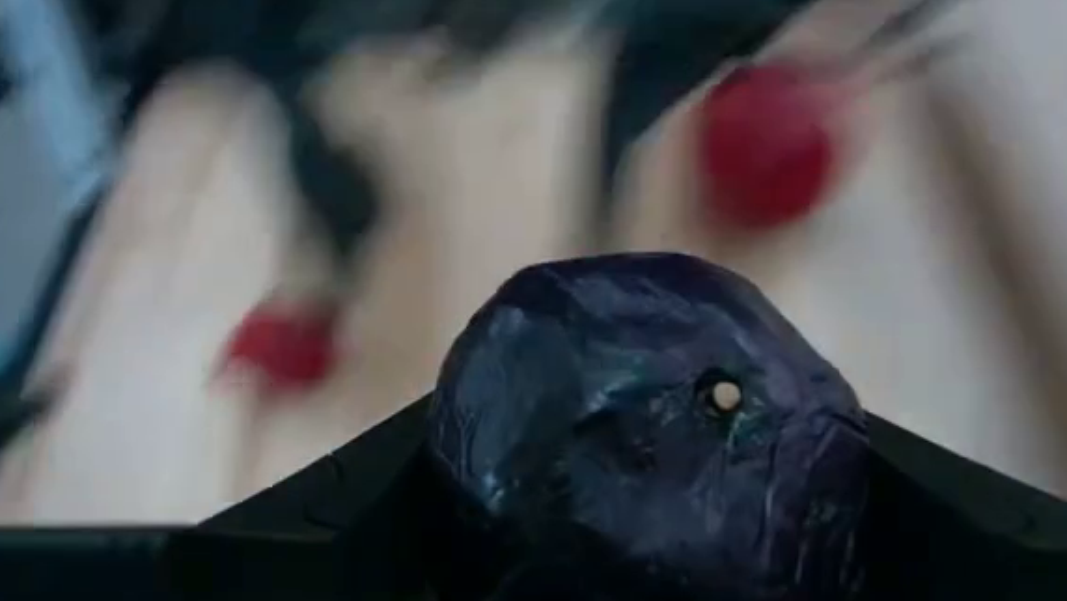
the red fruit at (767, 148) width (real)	6 cm
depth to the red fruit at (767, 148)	27 cm
